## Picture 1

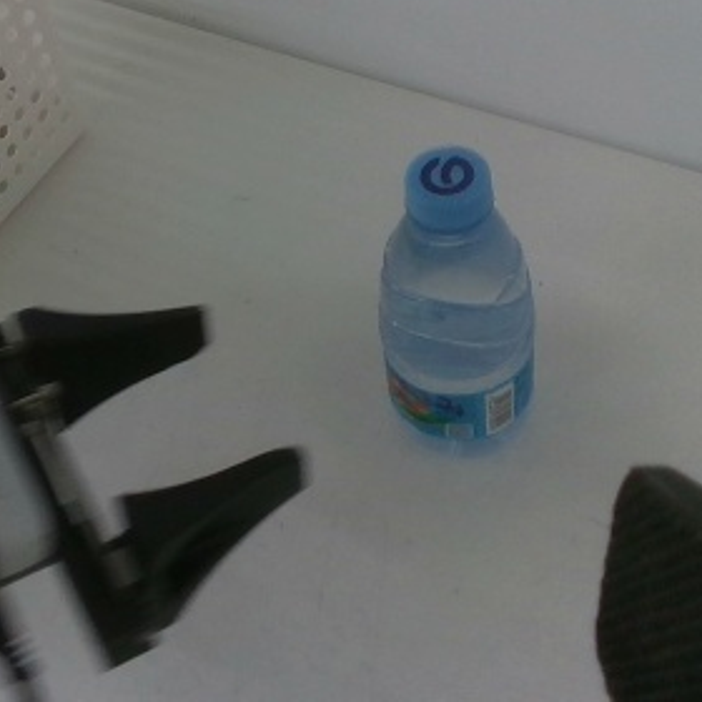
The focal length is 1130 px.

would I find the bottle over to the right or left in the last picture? right
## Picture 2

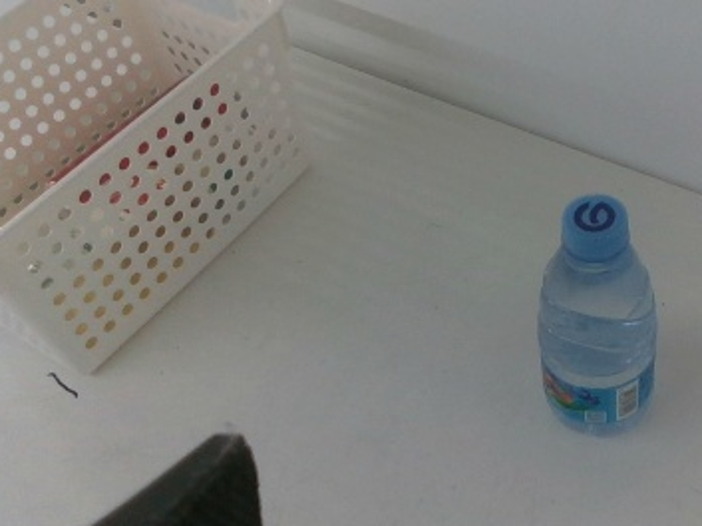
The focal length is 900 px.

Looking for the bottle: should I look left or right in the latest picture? right
